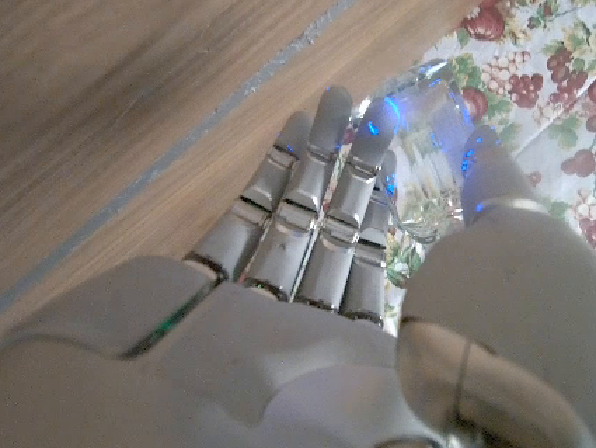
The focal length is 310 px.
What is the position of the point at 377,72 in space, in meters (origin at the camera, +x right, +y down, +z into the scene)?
(0.115, -0.198, 0.431)

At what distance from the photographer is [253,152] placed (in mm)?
377

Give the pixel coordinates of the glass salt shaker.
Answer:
(429, 162)

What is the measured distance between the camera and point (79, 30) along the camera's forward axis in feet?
0.535

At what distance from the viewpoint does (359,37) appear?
32.2 centimetres

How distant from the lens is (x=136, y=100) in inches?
8.47

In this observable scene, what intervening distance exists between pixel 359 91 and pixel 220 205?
0.243 metres

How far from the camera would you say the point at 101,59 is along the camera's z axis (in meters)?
0.181

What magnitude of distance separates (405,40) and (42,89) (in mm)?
391

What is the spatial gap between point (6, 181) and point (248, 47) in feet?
0.521

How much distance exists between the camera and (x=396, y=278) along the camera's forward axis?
49.3 centimetres

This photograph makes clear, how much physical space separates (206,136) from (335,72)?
15.8cm

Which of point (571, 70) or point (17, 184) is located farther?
point (571, 70)

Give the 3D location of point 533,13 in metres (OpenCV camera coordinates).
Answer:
(0.399, -0.332, 0.470)

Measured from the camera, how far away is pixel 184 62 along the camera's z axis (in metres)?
0.213

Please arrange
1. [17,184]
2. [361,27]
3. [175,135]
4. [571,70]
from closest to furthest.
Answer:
[17,184] < [175,135] < [361,27] < [571,70]

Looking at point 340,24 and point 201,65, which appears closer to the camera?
point 201,65

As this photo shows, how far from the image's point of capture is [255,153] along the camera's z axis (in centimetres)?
38.5
